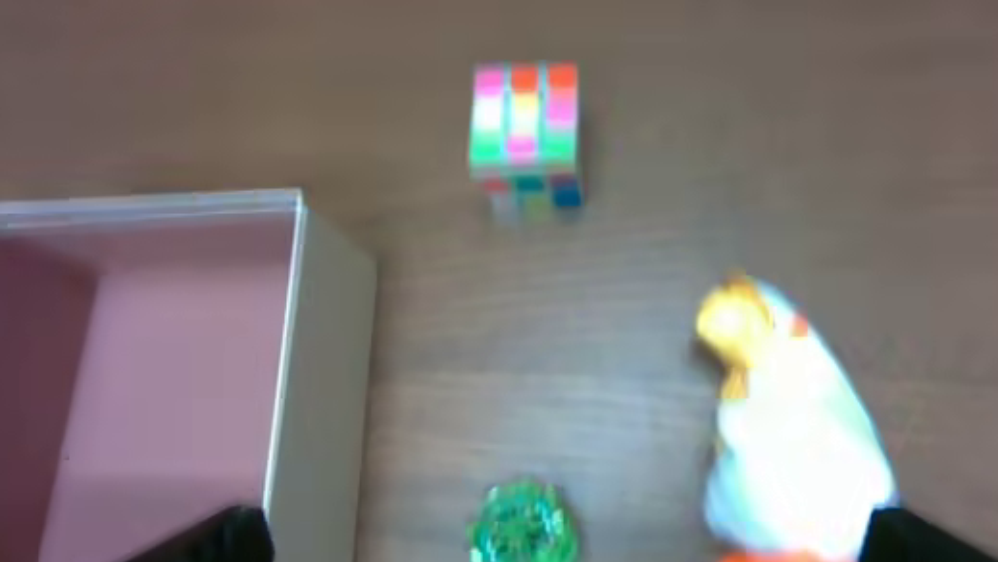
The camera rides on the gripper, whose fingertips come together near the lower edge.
Ignoring sideways offset, the duck seen at column 795, row 447 is ahead of the fingertips along the approach axis by 0.15 meters.
To center on the duck seen at column 795, row 447, the arm must translate right.
